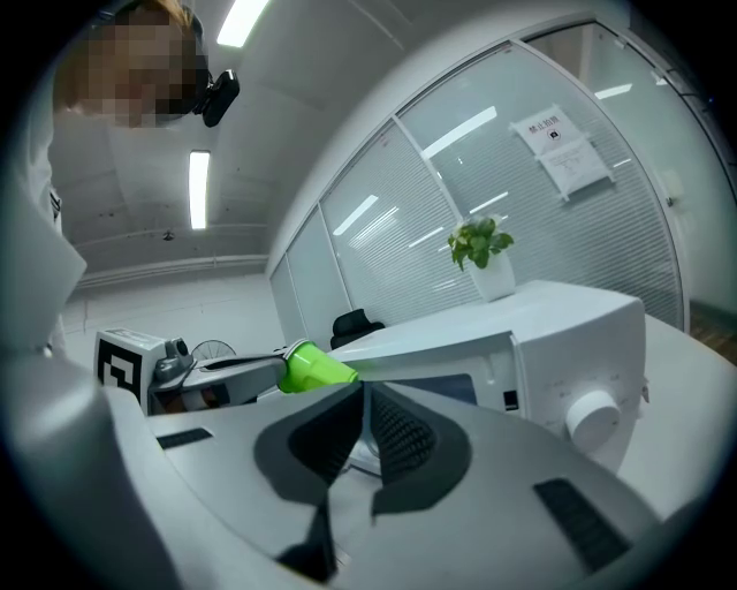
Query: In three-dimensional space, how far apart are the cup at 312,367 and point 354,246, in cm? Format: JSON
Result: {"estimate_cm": 135.9}
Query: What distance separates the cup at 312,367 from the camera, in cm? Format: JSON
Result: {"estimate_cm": 18.2}
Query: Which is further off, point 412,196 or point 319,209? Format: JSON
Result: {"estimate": "point 319,209"}
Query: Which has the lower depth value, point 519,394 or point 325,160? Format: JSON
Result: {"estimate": "point 519,394"}
